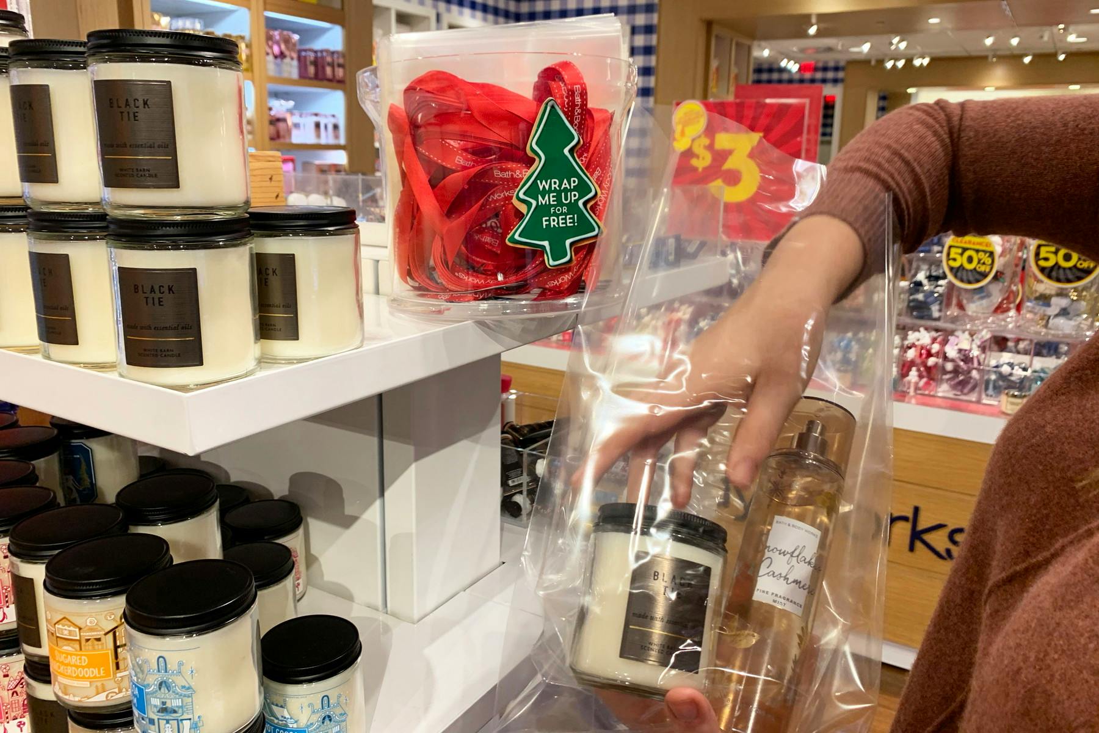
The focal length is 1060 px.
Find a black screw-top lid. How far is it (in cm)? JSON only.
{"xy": [162, 44], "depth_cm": 53.3}
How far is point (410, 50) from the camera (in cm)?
68.4
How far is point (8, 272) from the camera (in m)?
0.652
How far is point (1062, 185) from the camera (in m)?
0.617
